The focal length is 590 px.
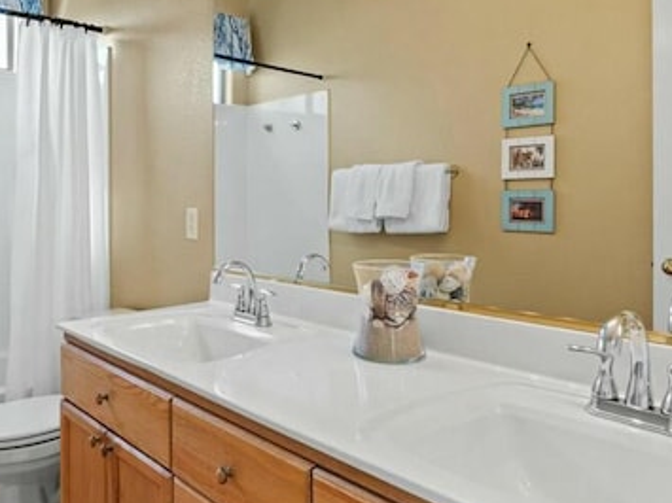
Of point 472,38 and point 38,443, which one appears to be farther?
point 38,443

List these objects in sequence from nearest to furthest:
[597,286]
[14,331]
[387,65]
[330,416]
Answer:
[330,416] → [597,286] → [387,65] → [14,331]

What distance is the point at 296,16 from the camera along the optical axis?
169 centimetres

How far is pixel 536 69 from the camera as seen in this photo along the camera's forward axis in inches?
48.1

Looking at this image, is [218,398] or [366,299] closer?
[218,398]

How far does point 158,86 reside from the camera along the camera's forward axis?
2329 millimetres

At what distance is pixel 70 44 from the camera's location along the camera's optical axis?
2.49m

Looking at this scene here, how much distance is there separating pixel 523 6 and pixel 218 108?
112 cm

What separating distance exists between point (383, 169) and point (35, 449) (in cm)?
150

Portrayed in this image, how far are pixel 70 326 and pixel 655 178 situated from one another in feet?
4.98

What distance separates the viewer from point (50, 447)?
6.53 ft

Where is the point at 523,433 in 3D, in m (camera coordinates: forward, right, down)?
(1.04, 0.30, 0.30)

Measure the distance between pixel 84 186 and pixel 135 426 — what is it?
1506mm

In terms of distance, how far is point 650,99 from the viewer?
1.10 meters

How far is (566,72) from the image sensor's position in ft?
3.89

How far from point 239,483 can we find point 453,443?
1.25 ft

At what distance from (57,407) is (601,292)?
6.35ft

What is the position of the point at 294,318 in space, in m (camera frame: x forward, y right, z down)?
(1.77, -0.13, 0.20)

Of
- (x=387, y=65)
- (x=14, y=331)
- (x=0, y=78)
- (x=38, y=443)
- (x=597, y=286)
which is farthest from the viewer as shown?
(x=0, y=78)

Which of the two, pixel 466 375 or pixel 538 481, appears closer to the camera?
pixel 538 481

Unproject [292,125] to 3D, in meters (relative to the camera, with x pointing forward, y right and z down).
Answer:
(1.74, -0.13, -0.38)

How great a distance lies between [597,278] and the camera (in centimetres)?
119

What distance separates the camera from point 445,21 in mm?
1357
